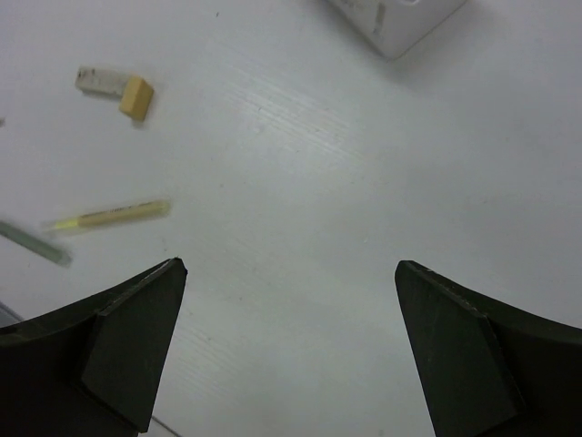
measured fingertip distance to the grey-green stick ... 300 mm.
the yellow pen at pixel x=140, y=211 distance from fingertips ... 209 mm.
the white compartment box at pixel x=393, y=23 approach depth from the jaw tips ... 192 mm.
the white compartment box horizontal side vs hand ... Right.
